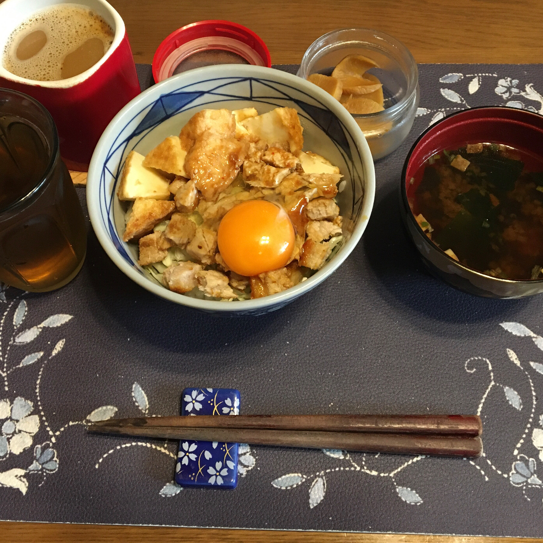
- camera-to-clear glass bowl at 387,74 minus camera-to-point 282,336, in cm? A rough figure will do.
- About 6 cm.
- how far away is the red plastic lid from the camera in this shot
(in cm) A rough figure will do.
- Approximately 41 cm.
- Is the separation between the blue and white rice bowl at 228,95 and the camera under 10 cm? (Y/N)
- N
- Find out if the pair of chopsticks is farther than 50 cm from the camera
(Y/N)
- N
